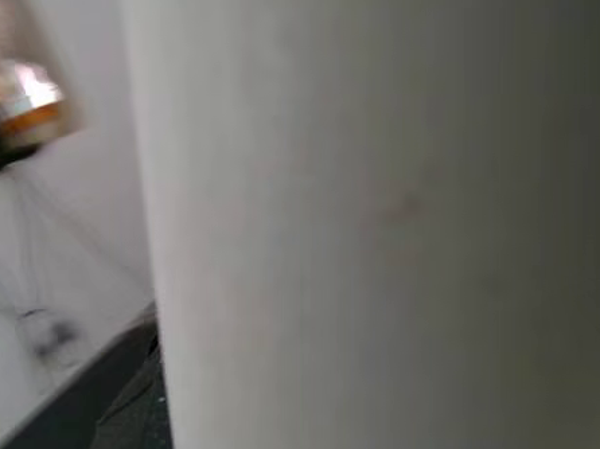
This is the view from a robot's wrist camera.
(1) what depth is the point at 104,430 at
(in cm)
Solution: 7.2 centimetres
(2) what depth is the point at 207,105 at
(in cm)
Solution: 4.5 centimetres
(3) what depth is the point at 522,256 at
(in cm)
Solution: 4.6 centimetres
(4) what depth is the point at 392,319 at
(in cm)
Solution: 4.8 centimetres
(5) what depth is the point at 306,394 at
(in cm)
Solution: 5.2 centimetres
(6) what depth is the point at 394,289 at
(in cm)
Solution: 4.7 centimetres
